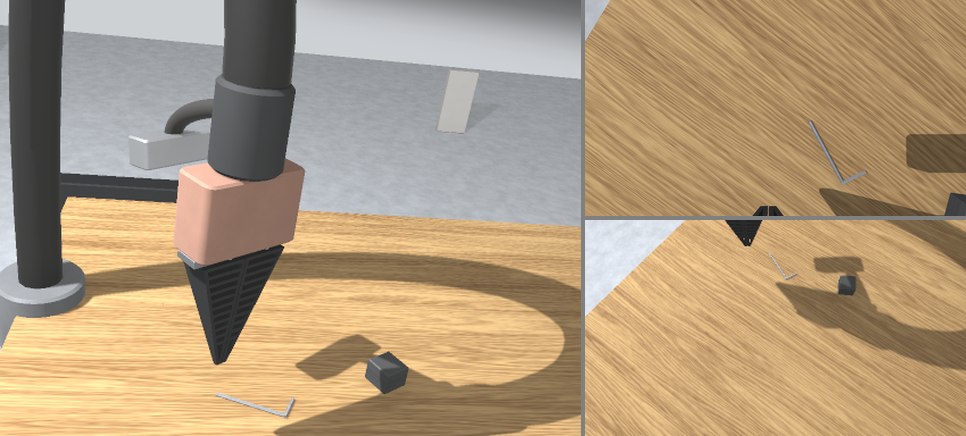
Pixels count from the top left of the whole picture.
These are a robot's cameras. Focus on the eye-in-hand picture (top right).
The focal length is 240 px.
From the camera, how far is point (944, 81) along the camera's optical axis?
20.9cm

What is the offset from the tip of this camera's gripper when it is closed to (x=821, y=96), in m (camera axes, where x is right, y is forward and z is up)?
(0.045, 0.068, 0.071)

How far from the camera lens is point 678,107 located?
220mm

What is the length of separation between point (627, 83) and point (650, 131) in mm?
48

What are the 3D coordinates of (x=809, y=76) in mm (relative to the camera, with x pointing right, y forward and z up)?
(30, 212, 28)

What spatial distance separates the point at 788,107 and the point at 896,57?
10.2 cm

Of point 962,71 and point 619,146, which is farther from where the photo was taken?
point 619,146

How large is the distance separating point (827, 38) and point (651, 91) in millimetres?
163

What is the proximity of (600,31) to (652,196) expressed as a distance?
0.517 ft

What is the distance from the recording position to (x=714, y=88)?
0.710 ft

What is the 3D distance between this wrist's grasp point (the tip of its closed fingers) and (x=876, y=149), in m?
0.123

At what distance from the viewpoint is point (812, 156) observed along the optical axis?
0.223m

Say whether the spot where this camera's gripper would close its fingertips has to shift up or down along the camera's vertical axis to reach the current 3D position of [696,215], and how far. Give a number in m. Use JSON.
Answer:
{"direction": "down", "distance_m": 0.044}

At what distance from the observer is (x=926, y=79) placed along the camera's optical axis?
0.209 metres

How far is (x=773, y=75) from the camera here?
0.698 feet

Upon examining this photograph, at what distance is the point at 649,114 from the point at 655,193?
78mm

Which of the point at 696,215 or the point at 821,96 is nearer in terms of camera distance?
the point at 821,96

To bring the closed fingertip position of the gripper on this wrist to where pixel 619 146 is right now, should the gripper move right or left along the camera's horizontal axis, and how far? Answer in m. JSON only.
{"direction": "left", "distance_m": 0.143}

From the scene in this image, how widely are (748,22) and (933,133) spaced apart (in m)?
0.190

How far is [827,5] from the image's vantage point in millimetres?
202

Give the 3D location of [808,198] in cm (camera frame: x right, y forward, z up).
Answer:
(3.2, 23.0, -8.6)

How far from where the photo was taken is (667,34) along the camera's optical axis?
0.210 m

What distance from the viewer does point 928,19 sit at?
0.202 m

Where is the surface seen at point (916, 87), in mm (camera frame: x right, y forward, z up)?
(123, 211, 17)
